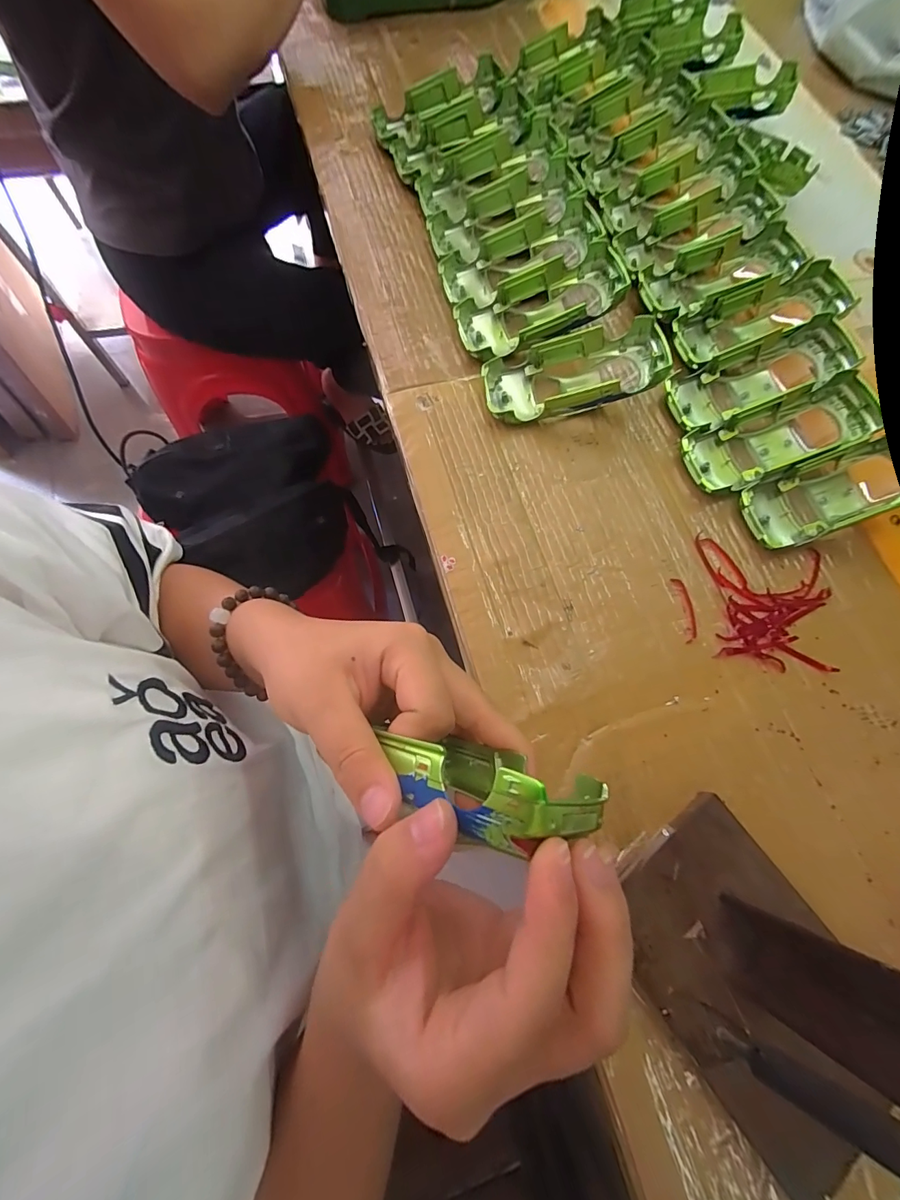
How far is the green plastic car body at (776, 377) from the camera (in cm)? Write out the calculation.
Opposite edges: (670, 413), (854, 345)
Actual size ≈ 15.5 cm
Apparent size = sqrt((854 - 670)^2 + (413 - 345)^2) = 196 px
Focal length ≈ 440 px
Depth = focal length * actual size / apparent size = 440 * 15.5 / 196 = 34.8 cm
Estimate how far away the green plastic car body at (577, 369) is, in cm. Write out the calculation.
Opposite edges: (486, 404), (667, 341)
Actual size ≈ 14.4 cm
Apparent size = sqrt((667 - 486)^2 + (404 - 341)^2) = 192 px
Depth = focal length * actual size / apparent size = 440 * 14.4 / 192 = 33.0 cm
